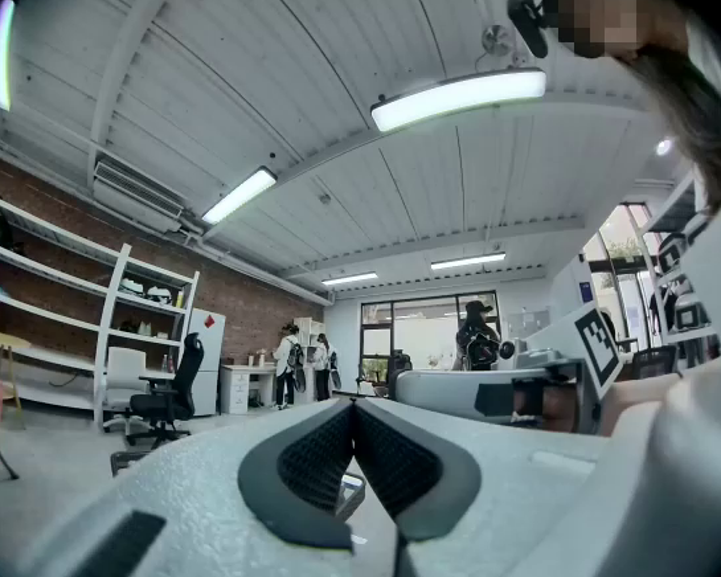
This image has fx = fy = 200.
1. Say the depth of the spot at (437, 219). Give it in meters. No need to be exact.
~2.7 m.
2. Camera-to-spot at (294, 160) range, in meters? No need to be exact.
~1.8 m.
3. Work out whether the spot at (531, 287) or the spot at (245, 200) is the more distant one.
The spot at (531, 287).
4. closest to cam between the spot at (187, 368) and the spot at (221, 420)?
The spot at (187, 368).
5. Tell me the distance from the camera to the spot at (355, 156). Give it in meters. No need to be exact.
~1.6 m.
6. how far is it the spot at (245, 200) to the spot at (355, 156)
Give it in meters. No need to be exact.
~1.2 m.
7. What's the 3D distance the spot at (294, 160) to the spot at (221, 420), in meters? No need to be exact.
~3.4 m.
